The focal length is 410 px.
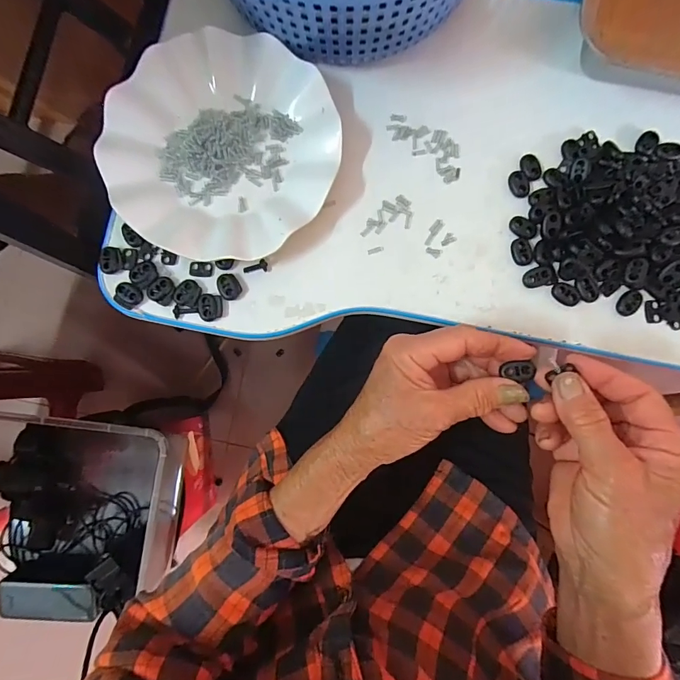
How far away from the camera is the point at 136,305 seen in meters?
0.322

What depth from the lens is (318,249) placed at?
1.078 ft

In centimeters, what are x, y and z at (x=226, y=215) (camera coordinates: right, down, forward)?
(-9.0, -10.0, 32.6)

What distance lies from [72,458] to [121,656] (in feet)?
1.431

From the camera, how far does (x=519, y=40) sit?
1.136 feet

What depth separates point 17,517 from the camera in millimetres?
579

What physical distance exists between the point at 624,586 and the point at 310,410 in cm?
30.4

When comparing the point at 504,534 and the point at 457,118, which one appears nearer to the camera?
the point at 457,118

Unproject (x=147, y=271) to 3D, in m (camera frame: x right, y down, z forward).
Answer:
(-0.152, -0.054, 0.322)

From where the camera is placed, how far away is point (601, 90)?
33.9 centimetres

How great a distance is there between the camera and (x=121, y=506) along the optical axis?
0.607 m

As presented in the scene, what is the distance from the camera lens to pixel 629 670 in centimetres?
23.5

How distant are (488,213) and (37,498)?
687 mm

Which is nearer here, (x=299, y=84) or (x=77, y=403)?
(x=299, y=84)

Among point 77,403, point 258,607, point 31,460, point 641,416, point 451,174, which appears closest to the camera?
point 641,416

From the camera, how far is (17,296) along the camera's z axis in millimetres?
1032

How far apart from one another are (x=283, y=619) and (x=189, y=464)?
0.529 metres

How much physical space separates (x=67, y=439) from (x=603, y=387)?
0.693 m

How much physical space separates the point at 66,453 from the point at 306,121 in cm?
58.9

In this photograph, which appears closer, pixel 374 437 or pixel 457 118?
pixel 374 437

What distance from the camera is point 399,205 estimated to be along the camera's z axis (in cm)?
33.1

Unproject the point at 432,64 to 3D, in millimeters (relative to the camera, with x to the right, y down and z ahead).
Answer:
(77, -230, 341)

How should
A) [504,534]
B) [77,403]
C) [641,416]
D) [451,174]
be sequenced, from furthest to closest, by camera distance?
[77,403] → [504,534] → [451,174] → [641,416]
